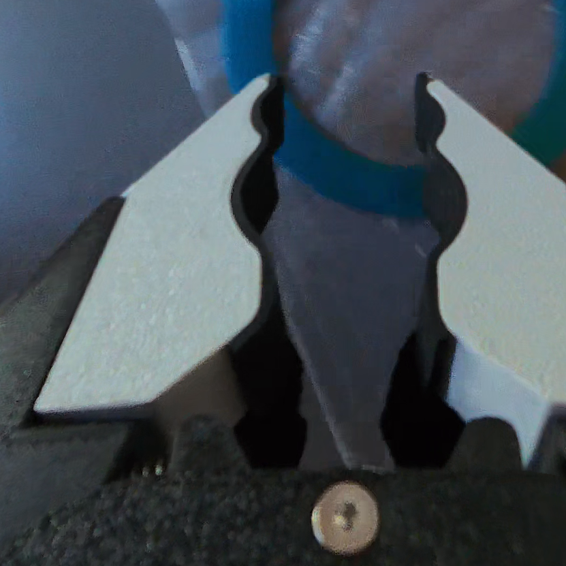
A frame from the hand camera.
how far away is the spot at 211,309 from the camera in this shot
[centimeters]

The camera is 7.9 centimeters from the spot at 211,309.

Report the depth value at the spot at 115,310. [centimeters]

Maybe 8.1 centimeters.

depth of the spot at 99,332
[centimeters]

About 7.9 centimeters.

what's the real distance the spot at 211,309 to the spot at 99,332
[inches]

~0.6 inches

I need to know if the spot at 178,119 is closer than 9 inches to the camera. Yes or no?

yes

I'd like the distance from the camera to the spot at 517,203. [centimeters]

Its depth is about 8.7 centimeters.

